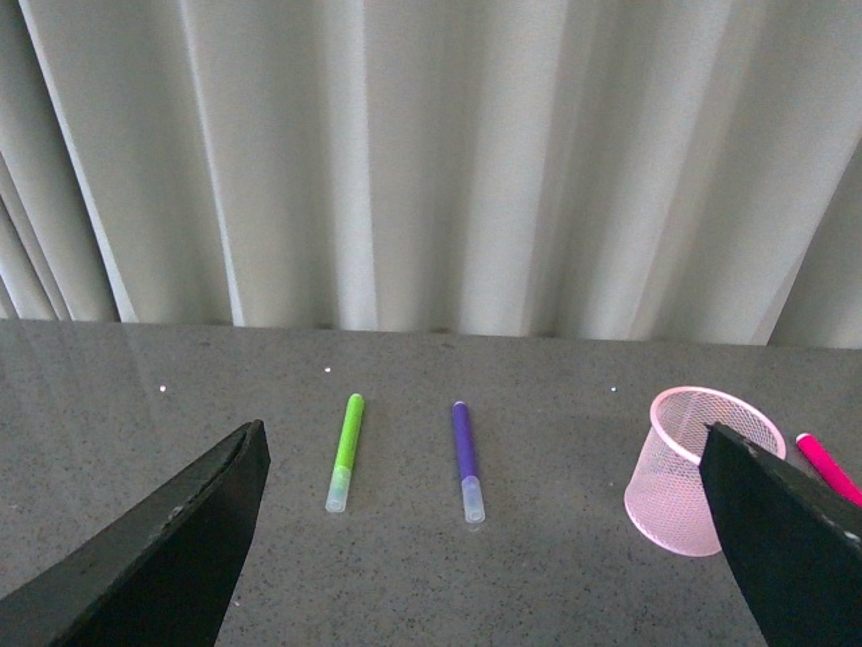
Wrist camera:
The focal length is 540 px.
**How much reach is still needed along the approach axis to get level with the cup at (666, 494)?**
around 0.201 meters

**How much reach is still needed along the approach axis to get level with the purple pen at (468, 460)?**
around 0.273 meters

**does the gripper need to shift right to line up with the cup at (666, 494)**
yes

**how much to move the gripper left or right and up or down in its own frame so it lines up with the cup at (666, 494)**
right: 0.163 meters, down: 0.228 meters

